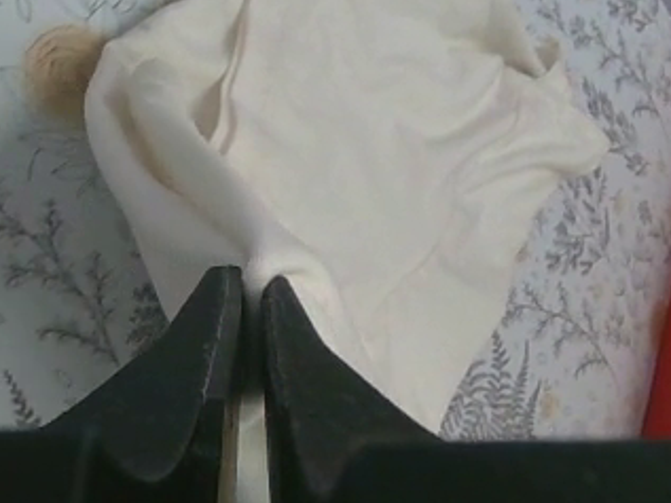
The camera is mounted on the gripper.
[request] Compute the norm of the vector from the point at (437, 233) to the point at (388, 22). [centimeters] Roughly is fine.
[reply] about 11 cm
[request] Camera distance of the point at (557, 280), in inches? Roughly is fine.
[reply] about 21 in
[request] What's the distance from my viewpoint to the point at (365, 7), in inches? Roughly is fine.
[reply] about 16 in
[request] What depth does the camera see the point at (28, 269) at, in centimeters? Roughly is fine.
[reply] about 28 cm
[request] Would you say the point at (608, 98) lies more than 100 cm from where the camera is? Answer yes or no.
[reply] no
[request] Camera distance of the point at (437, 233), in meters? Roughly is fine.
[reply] about 0.45 m
